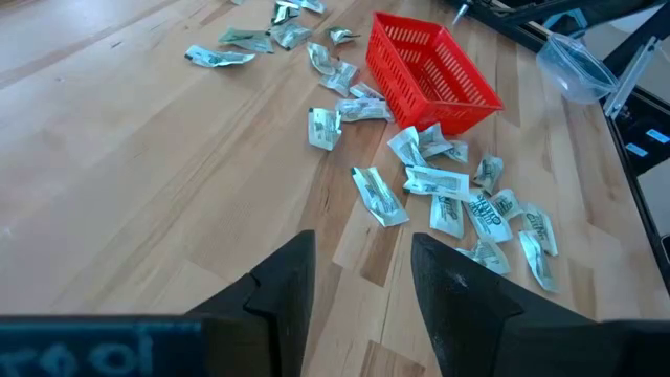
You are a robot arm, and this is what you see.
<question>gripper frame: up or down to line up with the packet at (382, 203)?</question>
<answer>Down</answer>
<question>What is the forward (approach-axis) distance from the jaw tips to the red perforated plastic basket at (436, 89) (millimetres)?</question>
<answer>360 mm</answer>
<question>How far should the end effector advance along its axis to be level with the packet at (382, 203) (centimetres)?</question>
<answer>17.9 cm</answer>
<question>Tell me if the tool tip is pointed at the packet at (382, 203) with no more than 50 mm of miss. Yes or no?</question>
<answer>No</answer>
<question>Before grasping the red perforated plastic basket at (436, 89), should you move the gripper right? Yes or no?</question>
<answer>Yes</answer>
